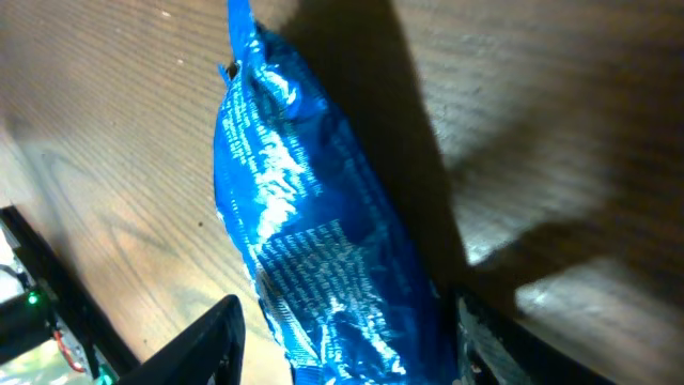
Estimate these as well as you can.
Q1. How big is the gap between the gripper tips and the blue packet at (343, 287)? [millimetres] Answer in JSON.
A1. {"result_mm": 20}

